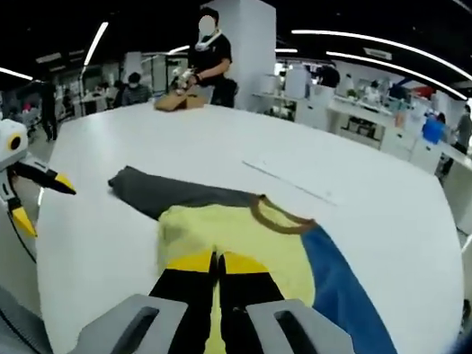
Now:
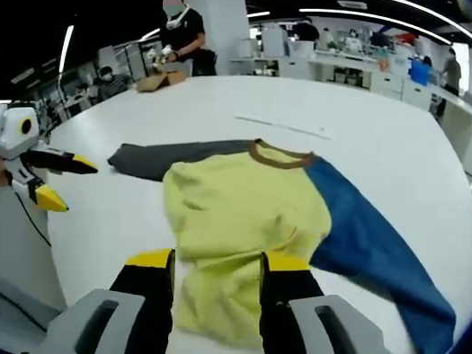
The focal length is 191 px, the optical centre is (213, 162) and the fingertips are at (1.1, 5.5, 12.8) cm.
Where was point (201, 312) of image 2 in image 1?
out of view
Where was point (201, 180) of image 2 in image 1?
[197, 229]
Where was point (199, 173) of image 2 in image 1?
[196, 222]
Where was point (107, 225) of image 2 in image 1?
[94, 253]
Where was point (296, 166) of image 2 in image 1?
[293, 232]
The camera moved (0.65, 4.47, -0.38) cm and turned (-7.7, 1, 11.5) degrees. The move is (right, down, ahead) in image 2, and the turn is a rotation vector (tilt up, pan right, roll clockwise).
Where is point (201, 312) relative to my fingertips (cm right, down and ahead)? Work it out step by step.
In image 1: out of view, so can't triangulate
Estimated depth ≈ 12.8 cm
Right of the camera ≈ -1.0 cm
Down from the camera ≈ 12.9 cm
Offset = (right, down, depth) − fingertips = (-1.0, 12.9, 12.8) − (1.1, 5.5, 12.8) = (-2.1, 7.4, 0.0) cm
Between the fingers? no
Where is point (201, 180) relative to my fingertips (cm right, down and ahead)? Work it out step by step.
In image 1: (197, 229)
Lens distortion: too large to triangulate
Estimated depth ≈ 31.8 cm
Right of the camera = (x − centre x) × depth ÷ focal length = (201 − 213) × 31.8 ÷ 191 = -2.0 cm
Down from the camera = (y − centre y) × depth ÷ focal length = (180 − 162) × 31.8 ÷ 191 = 3.0 cm
Offset = (right, down, depth) − fingertips = (-2.0, 3.0, 31.8) − (1.1, 5.5, 12.8) = (-3.1, -2.5, 19.0) cm
Between the fingers? no
